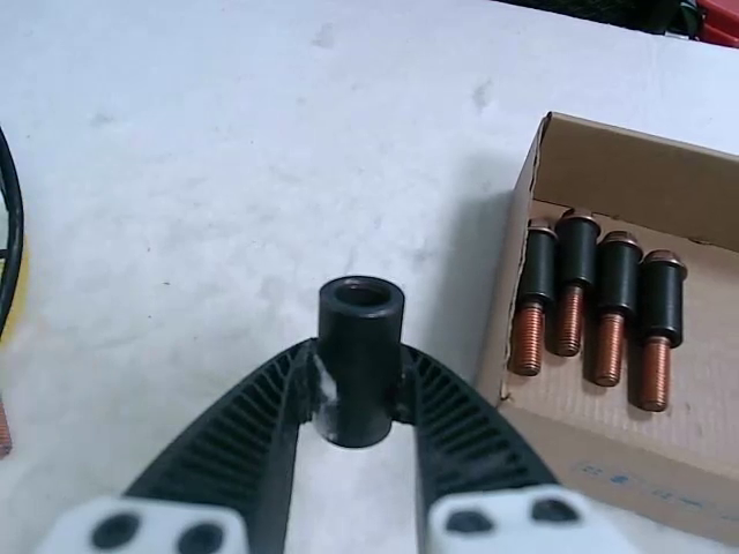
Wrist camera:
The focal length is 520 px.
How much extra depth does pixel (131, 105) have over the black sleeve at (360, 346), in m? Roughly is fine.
0.18 m
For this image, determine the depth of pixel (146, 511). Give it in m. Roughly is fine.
0.07 m
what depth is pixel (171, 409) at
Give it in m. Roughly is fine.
0.20 m
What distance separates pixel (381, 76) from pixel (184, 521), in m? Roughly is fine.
0.30 m
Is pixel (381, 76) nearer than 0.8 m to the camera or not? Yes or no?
yes
